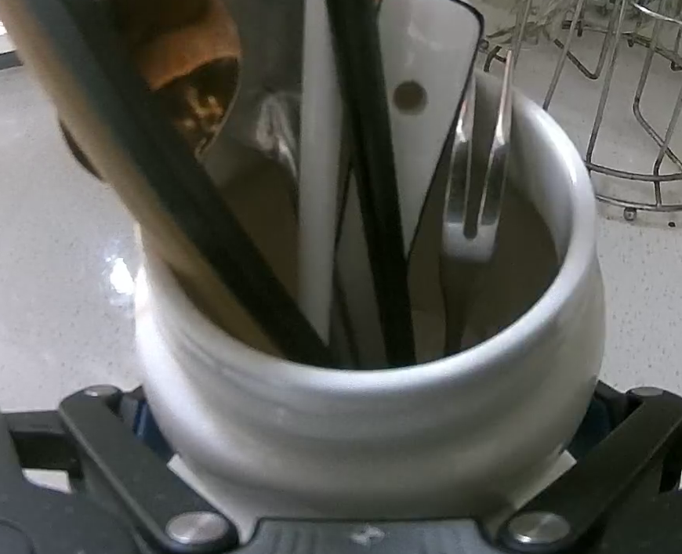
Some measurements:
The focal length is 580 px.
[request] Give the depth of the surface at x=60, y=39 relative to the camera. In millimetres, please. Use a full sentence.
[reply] From the lens, the surface at x=60, y=39 is about 48 millimetres away.
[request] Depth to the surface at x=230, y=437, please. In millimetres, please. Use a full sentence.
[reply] Along the camera's viewing axis, the surface at x=230, y=437 is 79 millimetres out.
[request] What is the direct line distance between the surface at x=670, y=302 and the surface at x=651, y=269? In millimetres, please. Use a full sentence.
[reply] Between the surface at x=670, y=302 and the surface at x=651, y=269, the distance is 18 millimetres.
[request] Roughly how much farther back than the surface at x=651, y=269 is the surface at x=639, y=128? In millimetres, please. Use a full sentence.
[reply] Along the optical axis, the surface at x=639, y=128 is offset behind the surface at x=651, y=269 by 50 millimetres.
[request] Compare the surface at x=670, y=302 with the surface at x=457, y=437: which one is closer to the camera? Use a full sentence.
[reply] Of the surface at x=670, y=302 and the surface at x=457, y=437, the lower depth value goes to the surface at x=457, y=437.
